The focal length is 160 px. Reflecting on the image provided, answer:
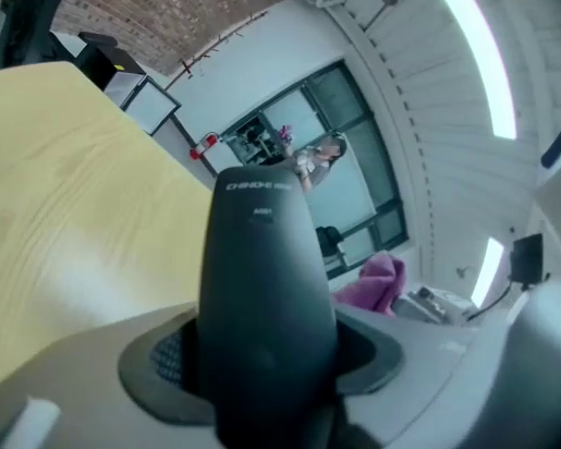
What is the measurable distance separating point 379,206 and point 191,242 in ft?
10.770

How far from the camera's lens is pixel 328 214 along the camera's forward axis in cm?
282.2

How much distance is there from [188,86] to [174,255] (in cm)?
255.2

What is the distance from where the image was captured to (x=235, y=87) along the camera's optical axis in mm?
1707

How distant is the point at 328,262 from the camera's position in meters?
3.382

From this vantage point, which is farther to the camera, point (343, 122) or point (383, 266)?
point (343, 122)

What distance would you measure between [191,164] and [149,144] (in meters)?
1.812

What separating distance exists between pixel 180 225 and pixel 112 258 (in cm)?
15.2

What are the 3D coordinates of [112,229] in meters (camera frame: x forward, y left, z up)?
(0.155, 0.221, -0.007)

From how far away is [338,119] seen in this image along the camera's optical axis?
220.5 cm

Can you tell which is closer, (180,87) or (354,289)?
(354,289)

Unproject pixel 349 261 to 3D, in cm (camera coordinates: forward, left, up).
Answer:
(334.1, -144.7, -76.0)

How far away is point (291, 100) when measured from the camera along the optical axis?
208.0cm

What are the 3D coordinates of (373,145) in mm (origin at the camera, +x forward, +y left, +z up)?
(2385, -1518, 1266)

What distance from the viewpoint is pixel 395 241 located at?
3153 mm

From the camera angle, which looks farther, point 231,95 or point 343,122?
point 343,122

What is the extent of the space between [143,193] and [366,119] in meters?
2.971

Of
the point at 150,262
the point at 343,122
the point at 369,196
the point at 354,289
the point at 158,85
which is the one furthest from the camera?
the point at 369,196

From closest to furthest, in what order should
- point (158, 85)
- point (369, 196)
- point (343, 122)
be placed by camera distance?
point (158, 85)
point (343, 122)
point (369, 196)

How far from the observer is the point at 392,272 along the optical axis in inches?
6.18

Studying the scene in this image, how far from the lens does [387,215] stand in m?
2.911

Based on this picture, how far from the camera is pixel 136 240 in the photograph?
0.608ft

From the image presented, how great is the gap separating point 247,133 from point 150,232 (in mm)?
2477
